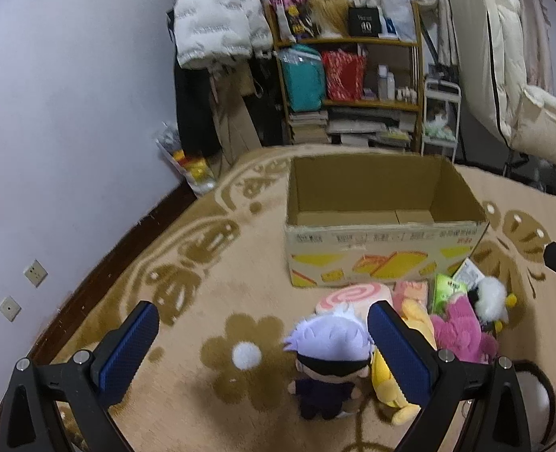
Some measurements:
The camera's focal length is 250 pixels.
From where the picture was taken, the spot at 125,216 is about 105.7 cm away.
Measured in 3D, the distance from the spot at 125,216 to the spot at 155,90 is 67.3 cm.
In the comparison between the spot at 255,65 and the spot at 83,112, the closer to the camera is the spot at 83,112.
